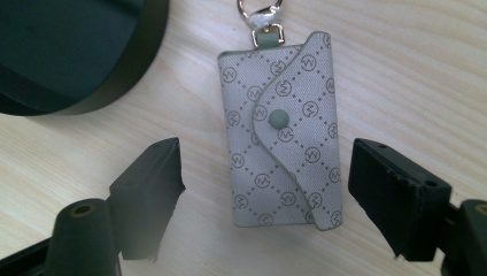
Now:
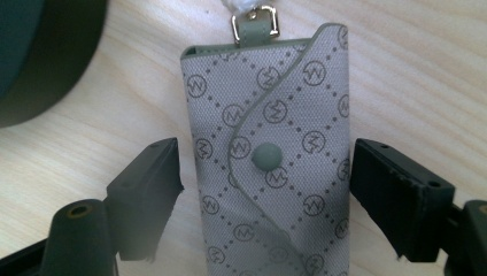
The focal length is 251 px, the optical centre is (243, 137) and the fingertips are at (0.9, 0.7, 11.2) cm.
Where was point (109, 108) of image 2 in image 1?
[162, 97]
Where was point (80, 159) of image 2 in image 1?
[138, 136]
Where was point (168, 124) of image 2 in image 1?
[204, 108]
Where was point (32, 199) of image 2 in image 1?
[98, 168]
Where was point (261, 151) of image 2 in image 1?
[274, 115]
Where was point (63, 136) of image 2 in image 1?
[126, 118]
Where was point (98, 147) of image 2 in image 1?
[151, 127]
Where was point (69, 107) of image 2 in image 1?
[132, 97]
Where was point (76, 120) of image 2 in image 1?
[137, 106]
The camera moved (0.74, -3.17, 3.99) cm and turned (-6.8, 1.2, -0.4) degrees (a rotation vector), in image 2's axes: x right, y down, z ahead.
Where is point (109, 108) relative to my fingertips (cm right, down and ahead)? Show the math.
Same point in image 1: (162, 97)
Lens distortion: small
Without the rotation = (162, 97) rotated by (6.8, -1.2, 0.4) degrees = (154, 65)
Parallax in x = 154 - 109 = 45 px
Pixels from centre = 154 - 243 = -89 px
Depth = (focal length * move right - pixels from centre * move ahead) / parallax = (251 * 0.74 - (-89) * 3.99) / 45 = (185.74 - (-355.11)) / 45 = 540.85 / 45 = 12.0 cm
Right of the camera = (x - centre x) * depth / focal length = (109 - 243) * 12.0 / 251 = -6.4 cm
Down from the camera = (y - centre y) * depth / focal length = (108 - 137) * 12.0 / 251 = -1.4 cm
From the fingertips = (right, down, depth) - fingertips = (-6.4, -1.4, 12.0) - (0.9, 0.7, 11.2) = (-7.3, -2.1, 0.8) cm
If I closed now, would that point be between the fingertips? no
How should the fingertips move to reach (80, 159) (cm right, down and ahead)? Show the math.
Same point in image 1: (138, 136)
Lens distortion: small
Without the rotation = (138, 136) rotated by (6.8, -1.2, 0.4) degrees = (131, 105)
Parallax in y = 105 - 159 = -54 px
Pixels from centre = 105 - 137 = -32 px
Depth = (focal length * move down - pixels from centre * move ahead) / parallax = (251 * (-3.17) - (-32) * 3.99) / (-54) = (-795.67 - (-127.68)) / (-54) = -667.99 / (-54) = 12.4 cm
Right of the camera = (x - centre x) * depth / focal length = (80 - 243) * 12.4 / 251 = -8.1 cm
Down from the camera = (y - centre y) * depth / focal length = (159 - 137) * 12.4 / 251 = 1.1 cm
From the fingertips = (right, down, depth) - fingertips = (-8.1, 1.1, 12.4) - (0.9, 0.7, 11.2) = (-9.0, 0.4, 1.2) cm
If I closed now, would that point be between the fingertips? no
